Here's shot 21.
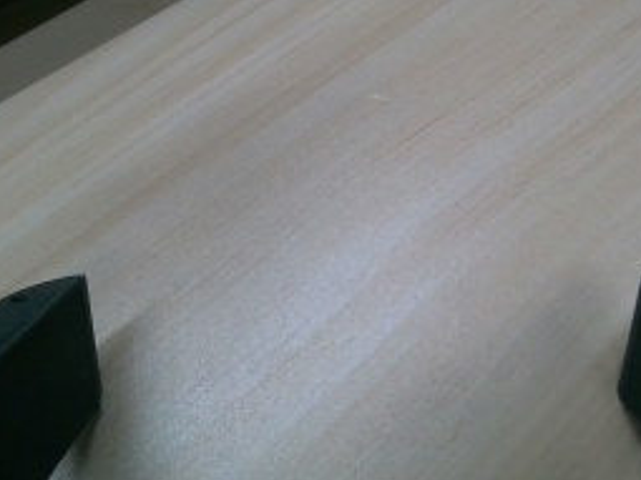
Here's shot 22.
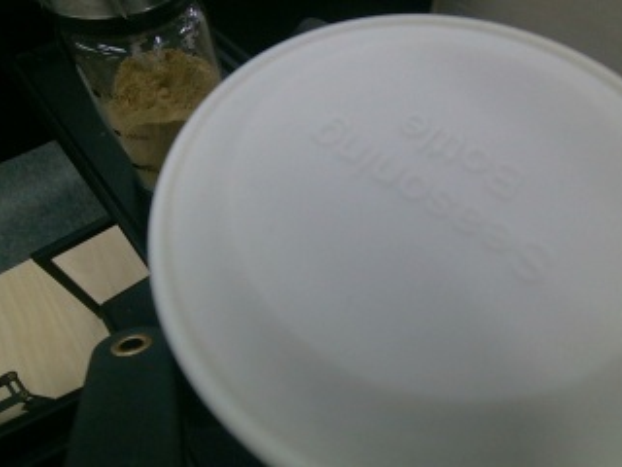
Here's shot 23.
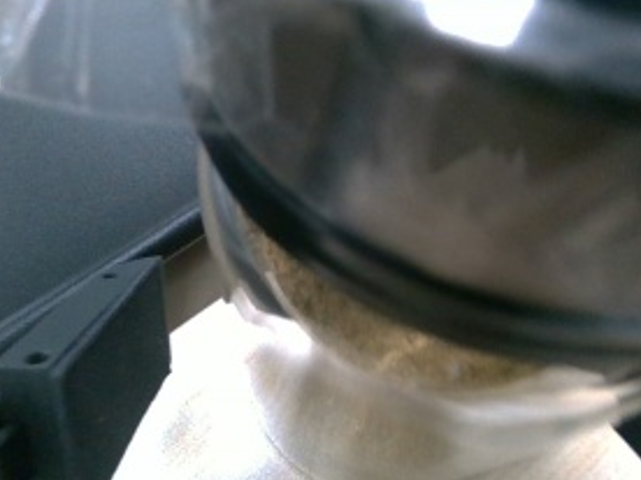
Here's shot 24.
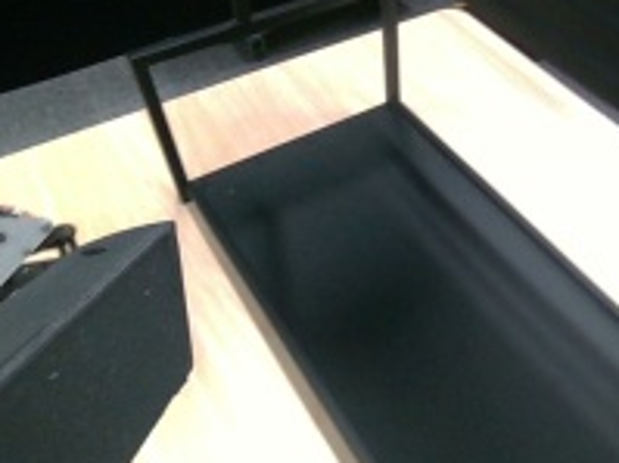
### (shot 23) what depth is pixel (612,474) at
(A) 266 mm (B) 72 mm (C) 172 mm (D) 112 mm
(D) 112 mm

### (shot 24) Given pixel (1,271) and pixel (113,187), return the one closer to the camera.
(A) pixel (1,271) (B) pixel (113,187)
(A) pixel (1,271)

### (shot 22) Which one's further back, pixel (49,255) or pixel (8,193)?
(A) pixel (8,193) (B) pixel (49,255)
(A) pixel (8,193)

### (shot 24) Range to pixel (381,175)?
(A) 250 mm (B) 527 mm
(B) 527 mm

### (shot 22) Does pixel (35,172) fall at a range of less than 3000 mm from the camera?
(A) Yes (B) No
(A) Yes

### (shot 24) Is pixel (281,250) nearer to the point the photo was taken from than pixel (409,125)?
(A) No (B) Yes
(B) Yes

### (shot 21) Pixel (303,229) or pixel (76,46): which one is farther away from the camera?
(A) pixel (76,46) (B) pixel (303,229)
(A) pixel (76,46)

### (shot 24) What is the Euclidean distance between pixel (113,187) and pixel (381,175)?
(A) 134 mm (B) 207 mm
(B) 207 mm

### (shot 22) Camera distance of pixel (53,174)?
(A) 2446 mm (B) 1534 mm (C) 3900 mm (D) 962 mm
(B) 1534 mm

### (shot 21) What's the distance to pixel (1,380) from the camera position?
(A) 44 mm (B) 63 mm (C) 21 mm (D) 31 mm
(B) 63 mm

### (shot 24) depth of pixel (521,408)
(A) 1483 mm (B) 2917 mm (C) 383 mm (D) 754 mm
(C) 383 mm

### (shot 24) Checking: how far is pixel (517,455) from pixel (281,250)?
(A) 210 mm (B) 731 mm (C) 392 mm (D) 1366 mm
(A) 210 mm

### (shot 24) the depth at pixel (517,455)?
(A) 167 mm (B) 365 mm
(B) 365 mm

